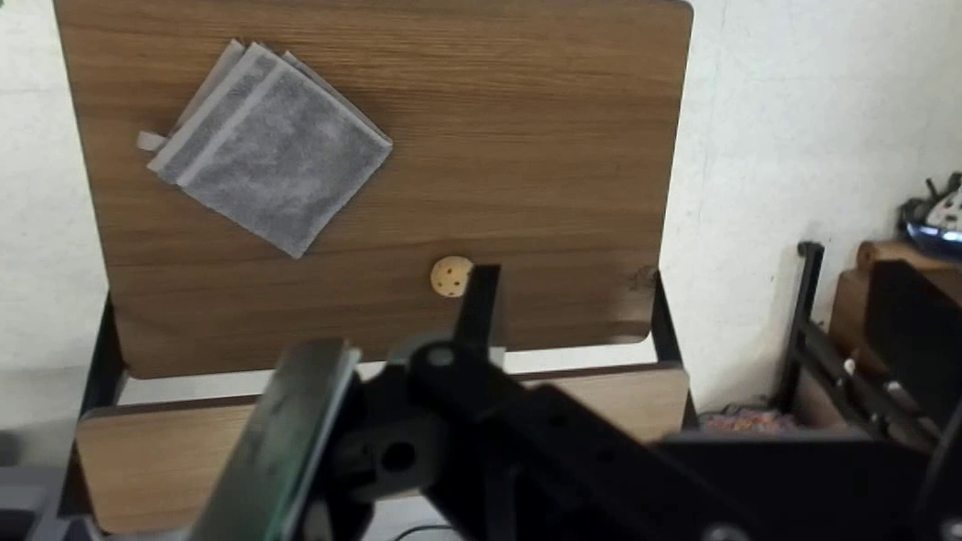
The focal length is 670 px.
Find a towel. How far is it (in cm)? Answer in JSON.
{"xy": [279, 152], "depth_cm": 67.9}
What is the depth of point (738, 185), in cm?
172.9
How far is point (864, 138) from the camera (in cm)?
175.1
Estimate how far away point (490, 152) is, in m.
0.747
